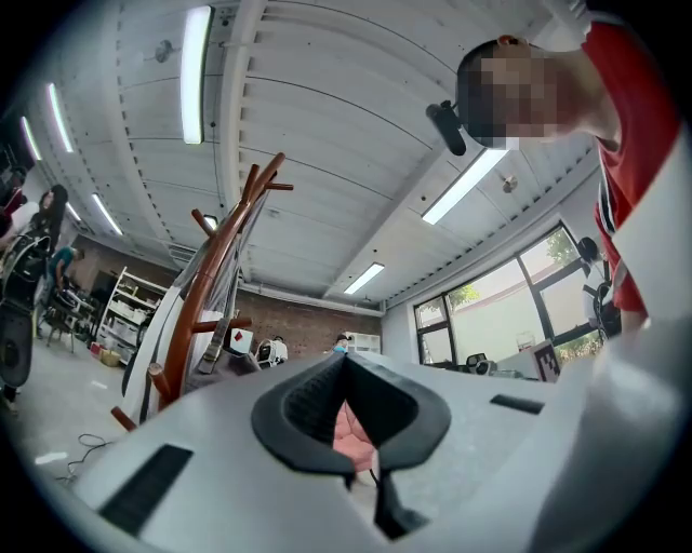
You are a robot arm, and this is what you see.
A straight line from the rack at <195, 297> to pixel <346, 270> would be 9.4 feet long.
The rack at <195, 297> has a depth from the camera of 0.7 feet.
The camera sees pixel <325, 142> at a depth of 4.4 feet.
Pixel <346, 270> is at a depth of 10.1 feet.
